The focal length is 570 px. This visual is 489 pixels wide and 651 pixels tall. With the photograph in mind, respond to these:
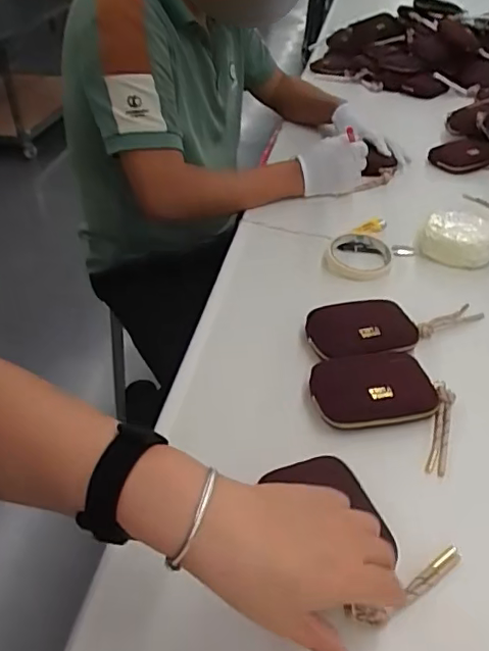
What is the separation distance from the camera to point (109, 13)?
79.5cm

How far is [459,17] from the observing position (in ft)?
4.786

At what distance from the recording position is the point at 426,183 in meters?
1.016

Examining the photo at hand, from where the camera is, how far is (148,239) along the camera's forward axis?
1.164 metres

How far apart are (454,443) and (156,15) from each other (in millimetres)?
693

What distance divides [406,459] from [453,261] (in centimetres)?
36.5

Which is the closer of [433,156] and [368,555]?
[368,555]

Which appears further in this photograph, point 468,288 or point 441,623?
point 468,288

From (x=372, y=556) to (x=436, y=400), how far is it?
246mm

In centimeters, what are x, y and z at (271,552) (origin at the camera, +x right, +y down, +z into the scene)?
(1.4, 12.3, 30.6)

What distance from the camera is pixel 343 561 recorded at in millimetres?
322

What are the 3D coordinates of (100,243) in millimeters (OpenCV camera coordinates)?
(-273, -156, 1090)

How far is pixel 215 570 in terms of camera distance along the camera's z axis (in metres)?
0.305

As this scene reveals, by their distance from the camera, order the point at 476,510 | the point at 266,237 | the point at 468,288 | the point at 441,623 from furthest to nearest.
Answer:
the point at 266,237, the point at 468,288, the point at 476,510, the point at 441,623

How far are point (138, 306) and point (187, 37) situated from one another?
0.466m

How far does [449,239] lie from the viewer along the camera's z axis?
2.522 feet

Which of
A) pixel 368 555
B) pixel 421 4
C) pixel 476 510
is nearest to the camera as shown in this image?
pixel 368 555

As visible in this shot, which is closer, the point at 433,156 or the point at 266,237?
the point at 266,237

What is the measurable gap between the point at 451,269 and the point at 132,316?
0.597 m

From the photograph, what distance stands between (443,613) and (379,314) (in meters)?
0.315

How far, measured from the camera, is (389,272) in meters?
0.782

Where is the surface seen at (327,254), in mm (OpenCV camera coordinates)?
(113, -97, 778)

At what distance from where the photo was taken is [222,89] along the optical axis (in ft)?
3.416
